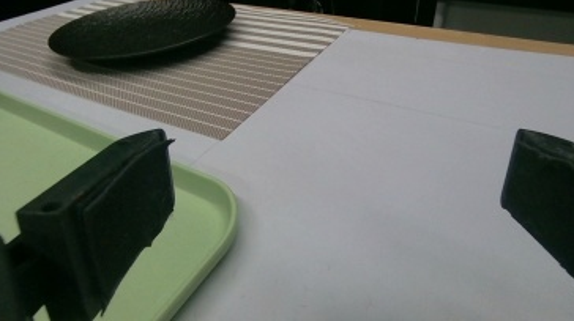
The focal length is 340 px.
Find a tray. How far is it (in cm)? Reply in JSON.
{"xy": [33, 143], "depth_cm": 24.6}
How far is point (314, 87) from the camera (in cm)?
30.5
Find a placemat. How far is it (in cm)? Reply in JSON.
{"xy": [199, 88], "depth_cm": 31.2}
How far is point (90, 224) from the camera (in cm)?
5.9
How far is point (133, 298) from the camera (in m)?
0.151
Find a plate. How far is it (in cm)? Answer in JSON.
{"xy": [145, 27], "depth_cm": 43.3}
